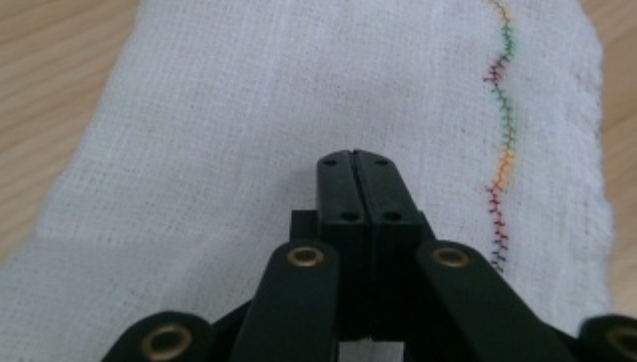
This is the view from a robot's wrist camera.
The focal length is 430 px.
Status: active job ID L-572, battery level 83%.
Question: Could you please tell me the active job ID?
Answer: The active job ID is L-572.

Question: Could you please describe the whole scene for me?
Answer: A white, loosely woven cloth lies on a light brown surface with a wood grain look. A wavy line of stitching in red, green and yellow-orange runs down its right side. A black gripper with brass-coloured rings at its joints reaches in from the bottom, with its jaws closed.

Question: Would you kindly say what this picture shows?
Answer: A robot gripper with closed jaws is positioned over a white woven cloth with a line of multicoloured stitching, lying on a wooden-looking surface.

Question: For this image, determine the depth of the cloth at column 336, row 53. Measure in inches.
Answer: 5.6

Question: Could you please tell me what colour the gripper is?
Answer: Mostly black

